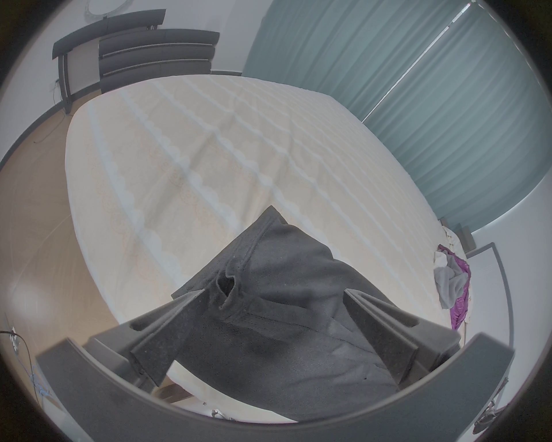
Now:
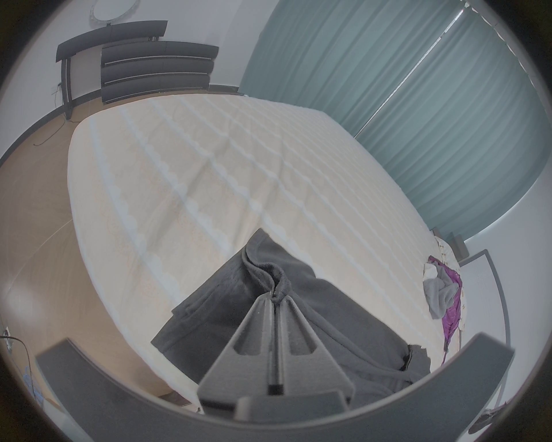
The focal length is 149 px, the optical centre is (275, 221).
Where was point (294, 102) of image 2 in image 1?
[299, 87]
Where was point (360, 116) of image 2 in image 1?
[367, 101]
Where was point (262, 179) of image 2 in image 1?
[271, 154]
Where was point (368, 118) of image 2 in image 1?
[376, 103]
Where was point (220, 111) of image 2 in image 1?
[224, 90]
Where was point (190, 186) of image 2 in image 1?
[193, 159]
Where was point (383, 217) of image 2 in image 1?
[394, 202]
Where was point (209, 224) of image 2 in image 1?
[215, 199]
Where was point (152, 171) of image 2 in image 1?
[153, 145]
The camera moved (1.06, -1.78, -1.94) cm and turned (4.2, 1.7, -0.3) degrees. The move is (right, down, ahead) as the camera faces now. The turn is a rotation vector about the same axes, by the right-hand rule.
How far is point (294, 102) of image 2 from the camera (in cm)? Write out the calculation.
Match in image 1: (299, 87)
Lens distortion: too large to triangulate
Depth ~ 137.8 cm
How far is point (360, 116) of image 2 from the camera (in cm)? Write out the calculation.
Match in image 1: (367, 101)
Lens distortion: too large to triangulate
Depth ~ 110.6 cm
